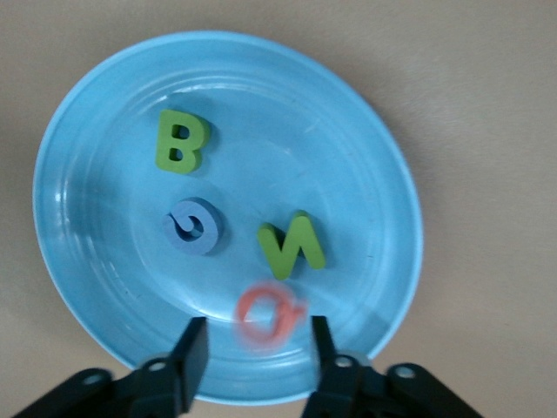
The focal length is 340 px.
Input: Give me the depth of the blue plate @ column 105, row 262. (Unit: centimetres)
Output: Roughly 19.4cm.
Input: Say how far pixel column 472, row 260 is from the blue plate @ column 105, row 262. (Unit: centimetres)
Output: Roughly 20.1cm.
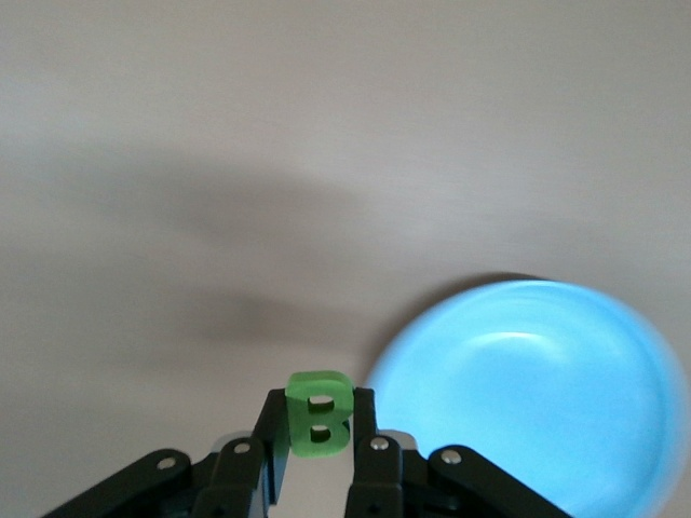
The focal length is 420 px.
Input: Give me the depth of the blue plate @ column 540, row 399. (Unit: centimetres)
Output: Roughly 27.3cm.
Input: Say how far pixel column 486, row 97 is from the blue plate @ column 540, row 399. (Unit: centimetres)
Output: Roughly 19.6cm.
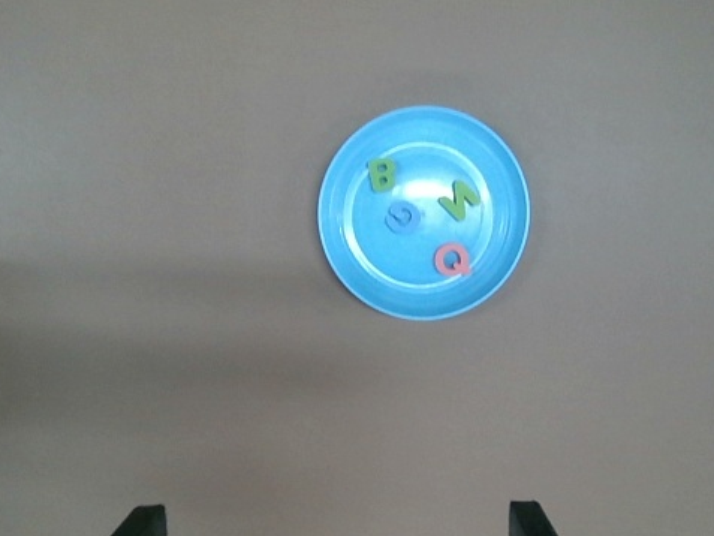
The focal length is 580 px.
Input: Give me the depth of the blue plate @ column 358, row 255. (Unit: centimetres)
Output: Roughly 56.0cm.
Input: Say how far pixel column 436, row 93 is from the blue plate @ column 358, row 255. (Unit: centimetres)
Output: Roughly 16.9cm.
